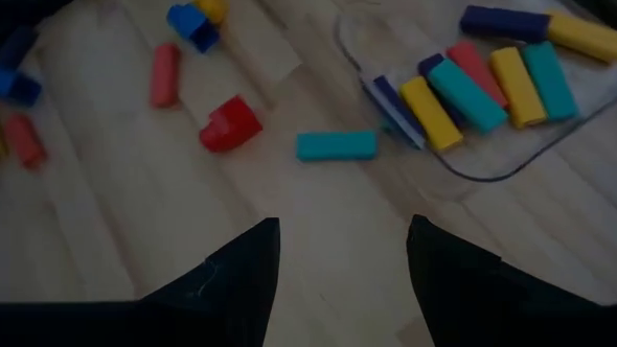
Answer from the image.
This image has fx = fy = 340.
State how much farther from the camera point [525, 8] is than point [499, 213]. Tell me briefly. -> I'd say 5.1 centimeters.
Estimate how far point [259, 288] lies from point [525, 8] in the physical scene. Tell me briefly. -> ~40.0 centimeters
Tell me the distance between point [499, 213] and point [151, 131]. Tell me briefly. -> Somewhere around 36.5 centimeters.
What depth would a depth sensor at the camera report for point [259, 288]? Tell me briefly. -> Point [259, 288] sits about 8.1 centimeters away.
